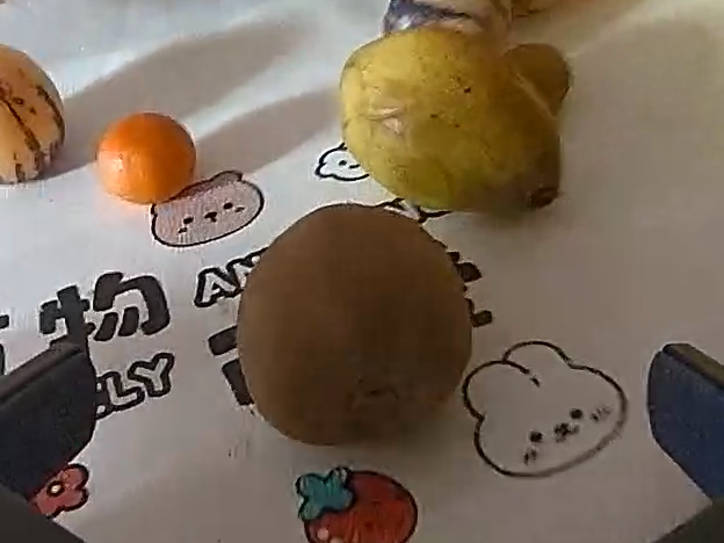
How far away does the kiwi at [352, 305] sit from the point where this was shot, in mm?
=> 187
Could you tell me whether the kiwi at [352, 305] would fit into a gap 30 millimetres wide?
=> No.
